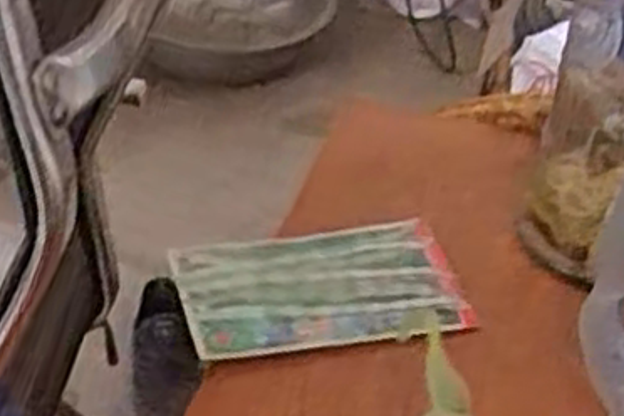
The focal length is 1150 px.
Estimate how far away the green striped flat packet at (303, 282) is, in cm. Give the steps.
Edges: (182, 309), (453, 272)
Physical size ≈ 25.9 cm
Size in the image = √((453 − 182)² + (309 − 272)²) = 274 px
Distance from the camera = focal length × physical size / size in the image = 1150 × 25.9 / 274 = 108.7 cm
